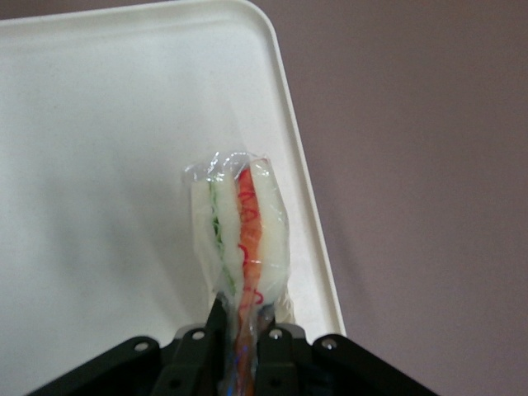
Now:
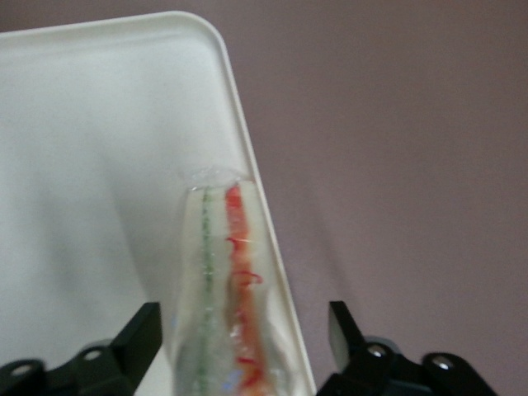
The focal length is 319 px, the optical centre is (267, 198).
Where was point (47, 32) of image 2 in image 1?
[93, 15]
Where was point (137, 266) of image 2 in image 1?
[180, 261]
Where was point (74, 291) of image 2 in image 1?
[117, 284]
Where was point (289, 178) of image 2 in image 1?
[337, 175]
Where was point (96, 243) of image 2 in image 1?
[140, 236]
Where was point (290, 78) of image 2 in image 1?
[340, 70]
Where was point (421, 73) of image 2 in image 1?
[477, 68]
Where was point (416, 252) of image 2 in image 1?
[463, 257]
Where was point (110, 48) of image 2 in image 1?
[156, 32]
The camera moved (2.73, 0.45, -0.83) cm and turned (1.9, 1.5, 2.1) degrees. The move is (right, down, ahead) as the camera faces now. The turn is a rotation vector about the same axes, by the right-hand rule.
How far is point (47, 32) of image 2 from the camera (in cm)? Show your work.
Match in image 1: (93, 15)
Lens distortion: small
Corrected for the turn = (93, 15) rotated by (-1.9, -1.5, -2.1) degrees = (79, 33)
Shift in x = 79 − 47 = 32 px
Pixels from centre = 79 − 267 = -188 px
Depth = (focal length × move right − pixels from centre × move ahead) ÷ shift = (319 × 2.73 − (-188) × (-0.83)) ÷ 32 = (870.87 − 156.04) ÷ 32 = 714.83 ÷ 32 = 22.3 cm
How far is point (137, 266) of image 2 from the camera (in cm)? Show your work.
Match in image 1: (180, 261)
Lens distortion: small
Corrected for the turn = (180, 261) rotated by (-1.9, -1.5, -2.1) degrees = (173, 276)
Shift in x = 173 − 137 = 36 px
Pixels from centre = 173 − 267 = -94 px
Depth = (focal length × move right − pixels from centre × move ahead) ÷ shift = (319 × 2.73 − (-94) × (-0.83)) ÷ 36 = (870.87 − 78.02) ÷ 36 = 792.85 ÷ 36 = 22.0 cm
